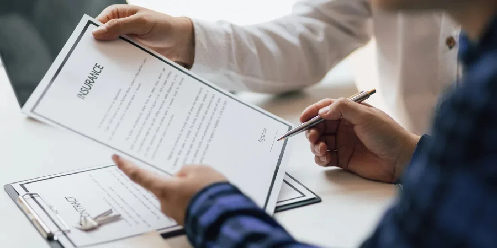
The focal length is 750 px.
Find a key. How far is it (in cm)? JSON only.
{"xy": [97, 220], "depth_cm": 78.1}
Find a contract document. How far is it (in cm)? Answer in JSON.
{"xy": [159, 113], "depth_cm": 82.9}
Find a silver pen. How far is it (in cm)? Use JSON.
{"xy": [318, 119], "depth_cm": 91.2}
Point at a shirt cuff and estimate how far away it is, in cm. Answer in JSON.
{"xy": [210, 47], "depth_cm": 106.8}
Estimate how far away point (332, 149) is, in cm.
92.7
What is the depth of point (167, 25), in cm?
100.9
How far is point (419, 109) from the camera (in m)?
1.188
